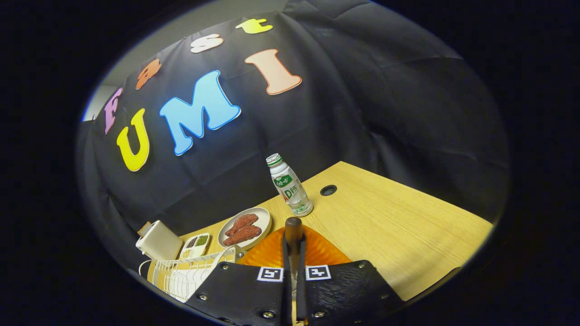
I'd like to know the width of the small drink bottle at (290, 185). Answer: That'd be about 6.0 cm.
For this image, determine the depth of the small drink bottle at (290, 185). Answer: It's roughly 34.2 cm from the lens.
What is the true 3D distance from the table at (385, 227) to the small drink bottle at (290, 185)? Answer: 23.3 cm or so.
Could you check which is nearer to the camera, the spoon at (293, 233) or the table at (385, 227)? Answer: That's the spoon.
